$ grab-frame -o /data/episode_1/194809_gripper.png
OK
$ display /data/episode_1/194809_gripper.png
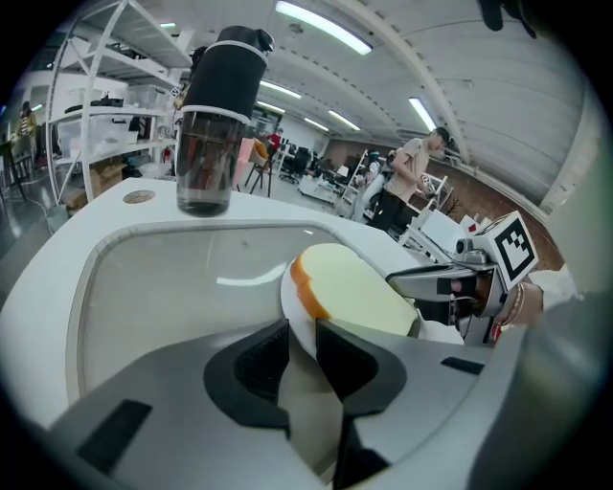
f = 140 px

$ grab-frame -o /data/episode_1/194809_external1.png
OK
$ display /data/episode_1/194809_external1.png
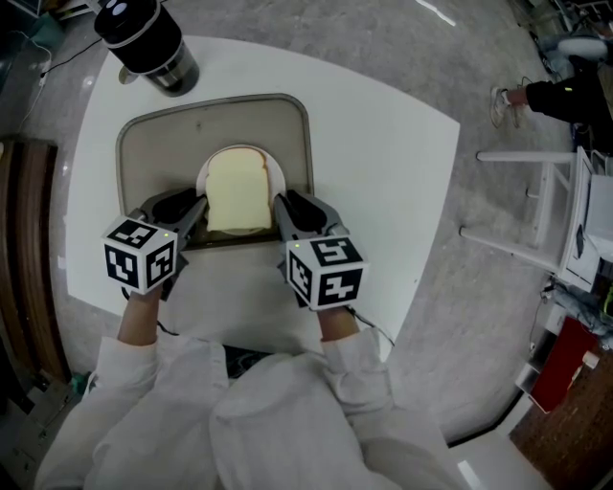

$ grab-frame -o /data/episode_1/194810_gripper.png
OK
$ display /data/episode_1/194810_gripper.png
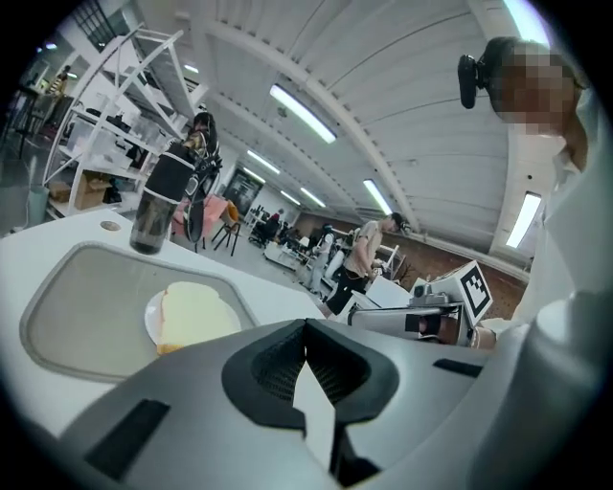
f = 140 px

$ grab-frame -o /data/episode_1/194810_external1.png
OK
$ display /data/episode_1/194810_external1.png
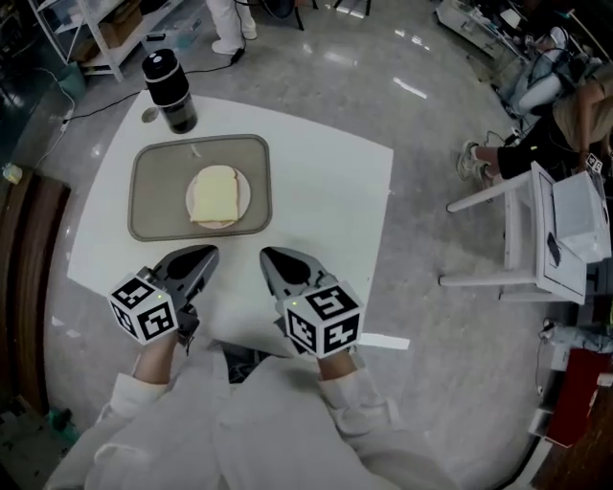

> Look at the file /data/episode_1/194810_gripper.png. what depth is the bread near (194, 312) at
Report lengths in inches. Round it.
Roughly 8 in.
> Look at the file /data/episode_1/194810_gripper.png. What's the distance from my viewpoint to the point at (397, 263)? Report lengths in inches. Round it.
Maybe 134 in.
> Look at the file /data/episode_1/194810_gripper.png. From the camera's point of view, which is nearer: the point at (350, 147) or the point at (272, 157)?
The closer one is the point at (350, 147).
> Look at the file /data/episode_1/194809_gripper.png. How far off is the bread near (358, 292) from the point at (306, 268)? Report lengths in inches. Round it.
Best guess: 2 in.
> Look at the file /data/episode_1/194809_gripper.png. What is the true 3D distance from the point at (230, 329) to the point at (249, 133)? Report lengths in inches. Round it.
About 249 in apart.
